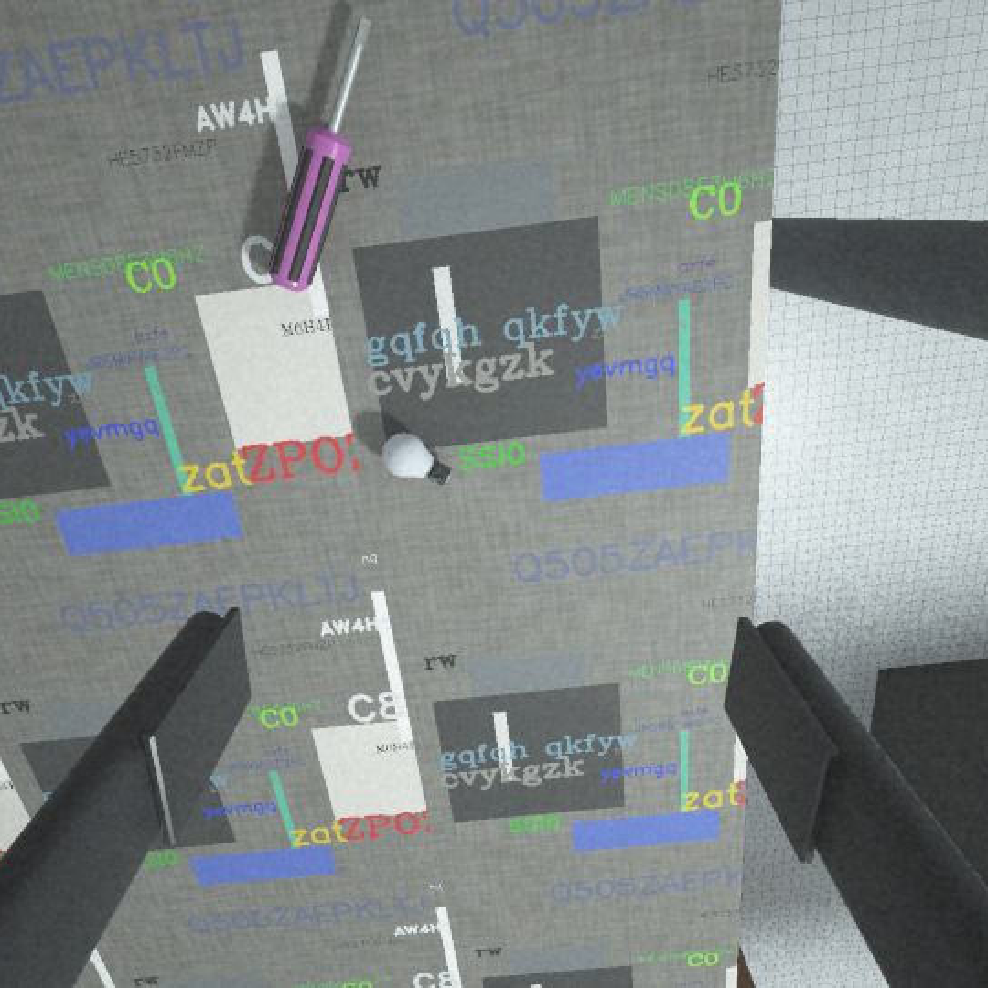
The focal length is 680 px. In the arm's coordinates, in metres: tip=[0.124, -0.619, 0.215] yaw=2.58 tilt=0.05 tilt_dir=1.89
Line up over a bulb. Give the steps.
Bulb: pixel (414, 460)
Spot straight below the gripper: (472, 369)
Gap right in the picture: about -0.029 m
Gap up in the picture: about -0.042 m
Picture right, in the arm's axes = (cos(yaw), sin(yaw)) = (cos(2.58), sin(2.58)) = (-0.846, 0.533)
Picture up, in the arm's axes = (-sin(yaw), cos(yaw)) = (-0.533, -0.846)
Move = gap right * picture right + gap up * picture up = -0.029 * (-0.846, 0.533) + (-0.042) * (-0.533, -0.846) = (0.047, 0.020) m
Target = tip + move = (0.124, -0.619) + (0.047, 0.020) = (0.171, -0.599) m
Distance to move = sqrt(0.047^2 + 0.020^2) = 0.051 m
Lined up before the move (within 0.02 m)? 0.051 >= 0.02, so no
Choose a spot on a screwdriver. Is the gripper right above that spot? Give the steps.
Screwdriver: pixel (315, 187)
Spot straight below the gripper: (472, 369)
Gap right in the picture: about -0.069 m
Gap up in the picture: about 0.085 m
Picture right, in the arm's axes = (cos(yaw), sin(yaw)) = (cos(2.58), sin(2.58)) = (-0.846, 0.533)
Picture up, in the arm's axes = (-sin(yaw), cos(yaw)) = (-0.533, -0.846)
Move = gap right * picture right + gap up * picture up = -0.069 * (-0.846, 0.533) + 0.085 * (-0.533, -0.846) = (0.013, -0.109) m
Target = tip + move = (0.124, -0.619) + (0.013, -0.109) = (0.137, -0.728) m
Distance to move = sqrt(0.013^2 + (-0.109)^2) = 0.110 m
Lined up (within 0.02 m)? 0.110 >= 0.02, so no
